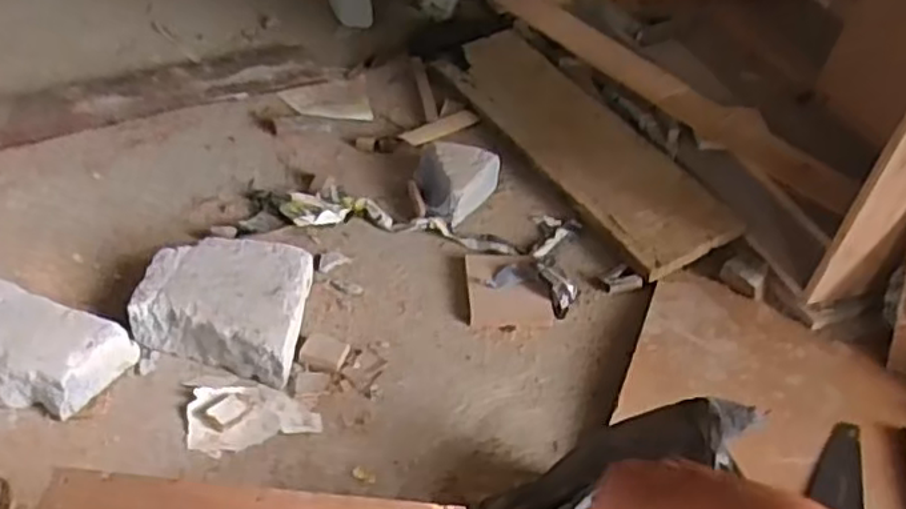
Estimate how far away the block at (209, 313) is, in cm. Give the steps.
Endpoints: (136, 287), (298, 336)
Real span ≈ 21.6 cm
Span in pixels = √((298 − 136)² + (336 − 287)²) = 169 px
Focal length ≈ 790 px
Distance = focal length × real span / span in pixels = 790 × 21.6 / 169 = 101.0 cm
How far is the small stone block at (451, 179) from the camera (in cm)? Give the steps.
Endpoints: (413, 179), (498, 179)
Real span ≈ 13.5 cm
Span in pixels = 498 − 413 = 85 px
Distance = focal length × real span / span in pixels = 790 × 13.5 / 85 = 125.5 cm
